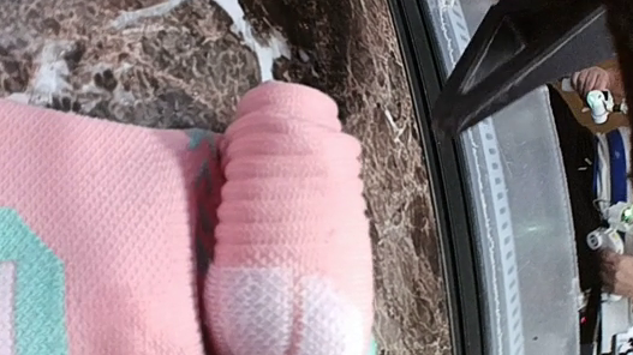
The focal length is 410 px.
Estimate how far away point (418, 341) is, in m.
0.167
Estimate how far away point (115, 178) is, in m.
0.077
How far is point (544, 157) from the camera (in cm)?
45.1
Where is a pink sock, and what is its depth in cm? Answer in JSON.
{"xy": [287, 294], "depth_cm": 7.6}
